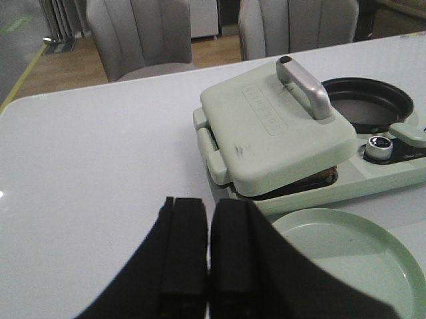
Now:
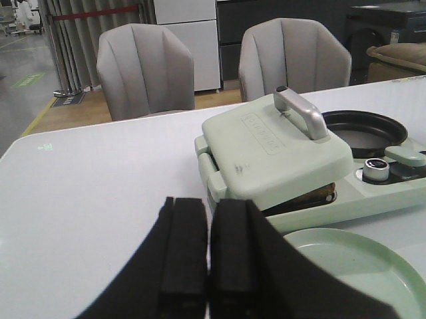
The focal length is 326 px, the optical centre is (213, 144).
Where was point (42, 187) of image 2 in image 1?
[39, 157]
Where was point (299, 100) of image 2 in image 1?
[303, 75]
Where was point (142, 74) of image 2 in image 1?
[136, 24]
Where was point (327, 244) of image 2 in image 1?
[325, 223]
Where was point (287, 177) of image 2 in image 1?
[288, 162]
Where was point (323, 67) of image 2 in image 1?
[328, 17]
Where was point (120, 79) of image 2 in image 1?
[112, 29]
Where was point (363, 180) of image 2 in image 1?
[364, 158]
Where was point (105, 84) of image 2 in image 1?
[96, 35]
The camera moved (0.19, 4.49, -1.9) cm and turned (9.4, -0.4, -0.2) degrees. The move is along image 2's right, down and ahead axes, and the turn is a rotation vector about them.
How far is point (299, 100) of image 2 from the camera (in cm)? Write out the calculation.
Same point in image 1: (303, 75)
Lens distortion: small
Corrected for the turn = (303, 75) rotated by (-9.4, 0.4, 0.2) degrees = (304, 130)
Shift in y = 130 - 100 = 30 px
Pixels from centre = 130 - 144 = -14 px
Depth = (focal length * move down - pixels from centre * move ahead) / shift = (326 * 4.49 - (-14) * (-1.9)) / 30 = (1463.74 - 26.6) / 30 = 1437.14 / 30 = 47.9 cm
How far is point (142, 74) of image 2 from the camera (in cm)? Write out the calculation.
Same point in image 1: (136, 24)
Lens distortion: small
Corrected for the turn = (136, 24) rotated by (-9.4, 0.4, 0.2) degrees = (142, 82)
Shift in y = 82 - 74 = 8 px, too small to triangulate
Depth ≈ 173.0 cm
